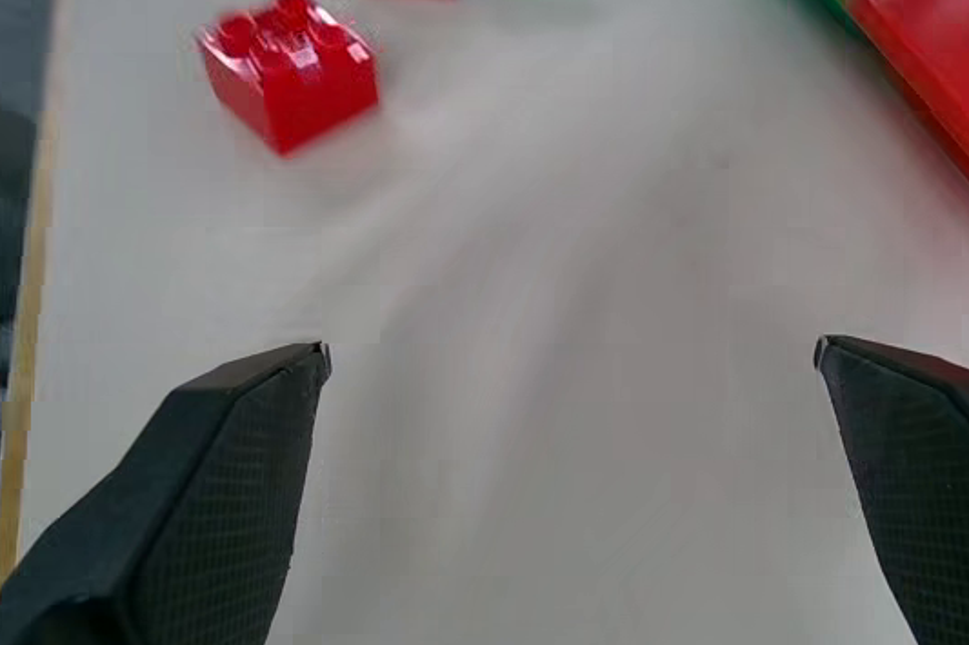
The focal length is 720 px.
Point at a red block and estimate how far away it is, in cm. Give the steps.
Pixel: (289, 69)
Opposite edges: (224, 101), (351, 33)
Size in pixels = sqrt((351 - 224)^2 + (101 - 33)^2) = 144 px
Physical size ≈ 3.8 cm
Distance = focal length * physical size / size in pixels = 720 * 3.8 / 144 = 19.0 cm
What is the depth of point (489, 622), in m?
0.130
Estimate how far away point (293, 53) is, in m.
0.182
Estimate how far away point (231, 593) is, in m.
0.069
